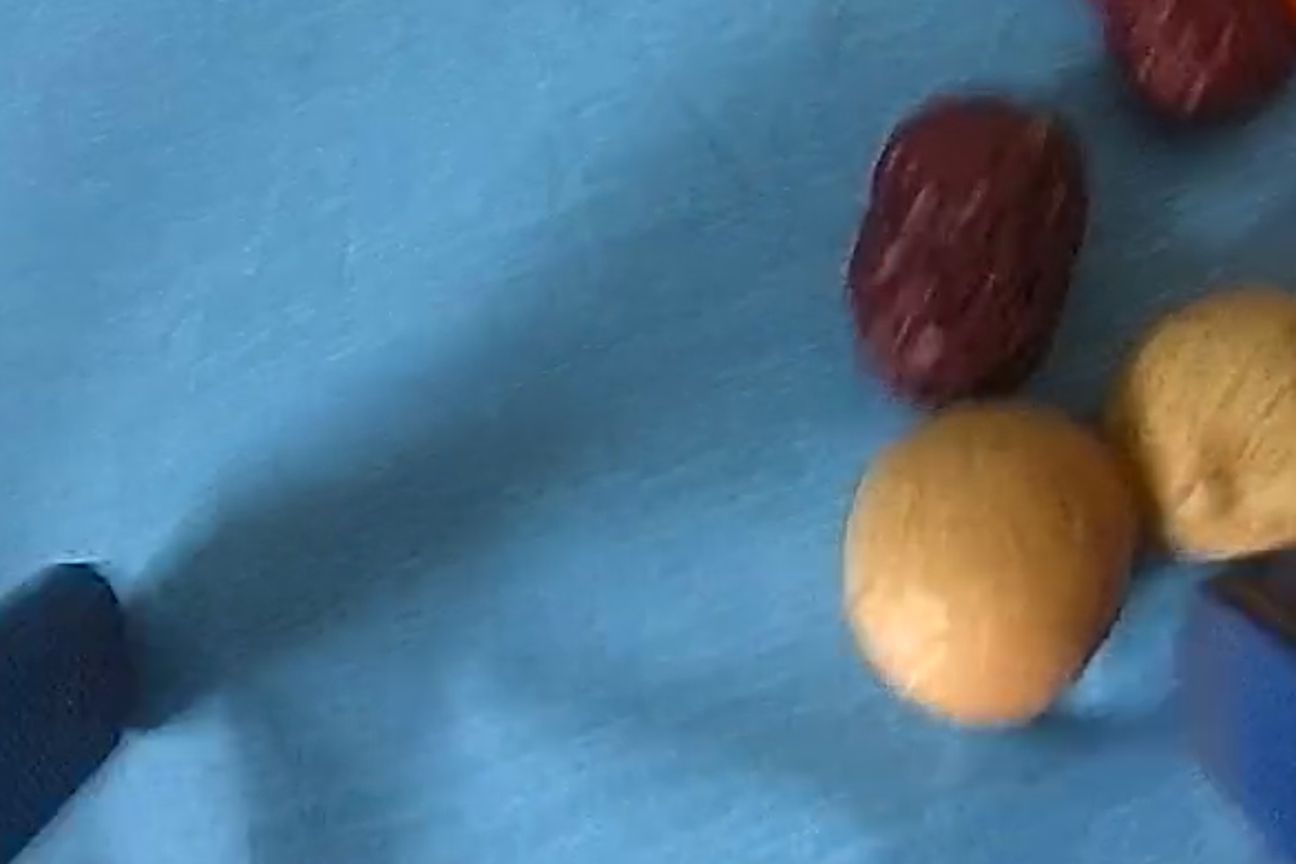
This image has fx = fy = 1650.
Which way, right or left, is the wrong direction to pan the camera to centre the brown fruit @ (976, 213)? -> left
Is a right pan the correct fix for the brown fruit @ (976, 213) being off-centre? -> yes
